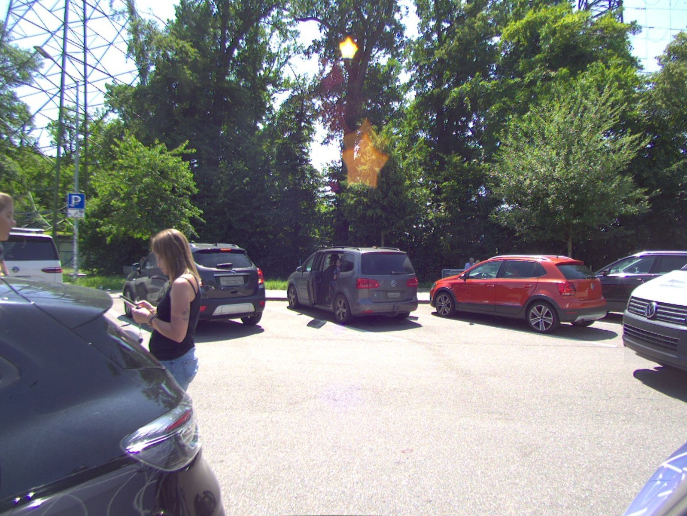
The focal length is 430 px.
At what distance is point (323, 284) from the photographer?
10.2 meters

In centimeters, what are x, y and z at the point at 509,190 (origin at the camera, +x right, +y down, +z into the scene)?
(710, -278, 1834)

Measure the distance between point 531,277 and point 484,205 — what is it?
16625 millimetres

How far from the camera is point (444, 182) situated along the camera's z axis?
1083 inches

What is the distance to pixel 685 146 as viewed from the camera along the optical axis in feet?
71.2

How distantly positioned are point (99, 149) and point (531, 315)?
28.1m

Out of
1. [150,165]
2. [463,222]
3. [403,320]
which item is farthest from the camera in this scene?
[463,222]

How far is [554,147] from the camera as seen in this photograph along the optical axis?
16.9m

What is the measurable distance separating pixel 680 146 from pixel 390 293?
20.9 meters

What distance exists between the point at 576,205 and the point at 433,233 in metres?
9.59

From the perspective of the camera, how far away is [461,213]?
24541mm

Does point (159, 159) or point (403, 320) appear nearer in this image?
point (403, 320)

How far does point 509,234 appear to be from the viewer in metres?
24.4

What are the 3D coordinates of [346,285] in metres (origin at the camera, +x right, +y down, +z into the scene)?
(0.07, 0.56, 9.21)

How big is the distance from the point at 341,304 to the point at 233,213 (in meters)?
18.7

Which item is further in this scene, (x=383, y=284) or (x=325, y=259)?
(x=325, y=259)

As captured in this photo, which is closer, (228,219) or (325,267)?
(325,267)

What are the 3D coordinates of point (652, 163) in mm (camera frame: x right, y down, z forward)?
(16280, -4797, 22799)

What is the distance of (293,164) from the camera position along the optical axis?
26706 millimetres

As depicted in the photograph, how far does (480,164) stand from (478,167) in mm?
1814

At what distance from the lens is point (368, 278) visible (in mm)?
8739

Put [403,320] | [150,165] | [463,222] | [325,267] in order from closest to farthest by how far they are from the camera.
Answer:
[403,320] < [325,267] < [150,165] < [463,222]

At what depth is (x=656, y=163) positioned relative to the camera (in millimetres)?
22549
